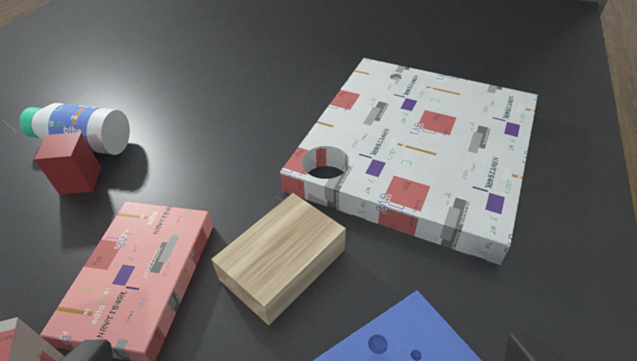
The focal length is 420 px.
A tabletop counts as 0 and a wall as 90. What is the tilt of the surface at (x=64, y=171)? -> 90 degrees
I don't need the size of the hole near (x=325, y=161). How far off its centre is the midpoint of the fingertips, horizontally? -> 22.5 centimeters
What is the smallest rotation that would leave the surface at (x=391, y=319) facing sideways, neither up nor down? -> 90 degrees
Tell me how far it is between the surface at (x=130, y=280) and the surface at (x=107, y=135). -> 16.5 centimeters
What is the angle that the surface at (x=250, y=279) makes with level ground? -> 0 degrees
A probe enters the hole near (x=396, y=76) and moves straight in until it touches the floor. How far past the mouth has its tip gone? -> 0.5 centimeters
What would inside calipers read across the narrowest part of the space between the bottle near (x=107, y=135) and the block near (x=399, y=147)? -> 17.4 centimeters
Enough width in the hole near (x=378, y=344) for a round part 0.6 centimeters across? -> Yep
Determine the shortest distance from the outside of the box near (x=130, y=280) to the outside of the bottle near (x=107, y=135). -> 7.8 centimeters
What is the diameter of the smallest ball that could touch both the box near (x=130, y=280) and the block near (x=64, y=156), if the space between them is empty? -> 5.6 centimeters
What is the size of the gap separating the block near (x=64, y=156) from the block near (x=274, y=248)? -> 16.2 centimeters
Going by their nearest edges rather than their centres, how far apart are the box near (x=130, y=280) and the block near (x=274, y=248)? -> 2.2 centimeters
